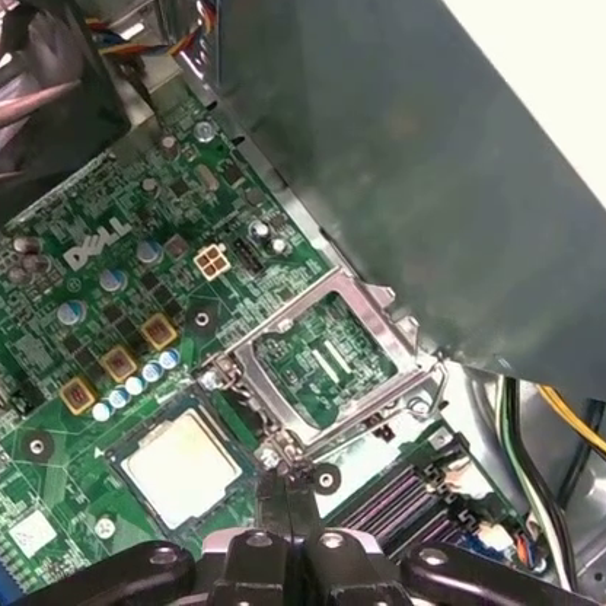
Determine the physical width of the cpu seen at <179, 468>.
3.3 cm
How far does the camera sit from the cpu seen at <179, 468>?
20.5 cm
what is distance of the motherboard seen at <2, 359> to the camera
20.9 cm
